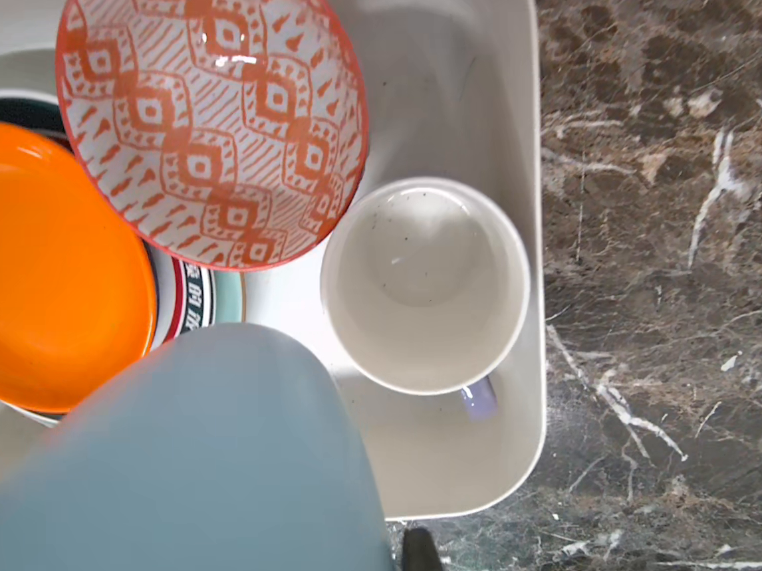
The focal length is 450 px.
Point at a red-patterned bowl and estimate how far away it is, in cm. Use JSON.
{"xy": [211, 81], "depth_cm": 20.7}
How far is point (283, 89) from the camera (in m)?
0.208
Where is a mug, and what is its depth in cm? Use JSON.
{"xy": [423, 272], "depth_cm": 26.7}
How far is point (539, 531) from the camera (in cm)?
32.6
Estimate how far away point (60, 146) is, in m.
0.217
